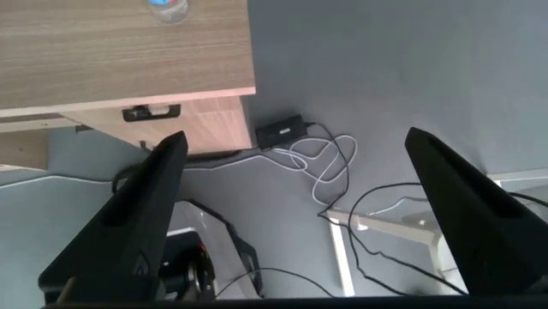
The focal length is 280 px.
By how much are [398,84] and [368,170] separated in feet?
1.469

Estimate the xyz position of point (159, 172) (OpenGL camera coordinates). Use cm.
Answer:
(-3.7, -0.7, -9.1)

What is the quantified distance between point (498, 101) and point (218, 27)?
4.936ft

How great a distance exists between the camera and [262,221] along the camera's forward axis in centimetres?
117.2

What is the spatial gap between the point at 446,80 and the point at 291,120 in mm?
809

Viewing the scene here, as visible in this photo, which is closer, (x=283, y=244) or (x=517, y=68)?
(x=283, y=244)

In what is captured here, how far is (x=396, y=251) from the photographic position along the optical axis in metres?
1.191

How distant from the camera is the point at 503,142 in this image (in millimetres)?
1340

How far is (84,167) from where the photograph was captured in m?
1.110

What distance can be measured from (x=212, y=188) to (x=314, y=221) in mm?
452

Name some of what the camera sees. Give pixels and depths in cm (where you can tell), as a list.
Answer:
- clear water bottle (167, 9)
- black power adapter (281, 131): 120.7 cm

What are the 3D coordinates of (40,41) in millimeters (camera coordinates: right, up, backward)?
(-363, 173, -434)

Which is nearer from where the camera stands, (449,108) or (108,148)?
(108,148)

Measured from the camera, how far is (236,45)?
1.500 ft

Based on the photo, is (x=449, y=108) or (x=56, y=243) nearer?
(x=56, y=243)

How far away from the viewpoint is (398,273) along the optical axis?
1.172 metres

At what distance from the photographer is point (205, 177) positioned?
1187 mm

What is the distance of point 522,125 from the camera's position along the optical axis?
53.61 inches
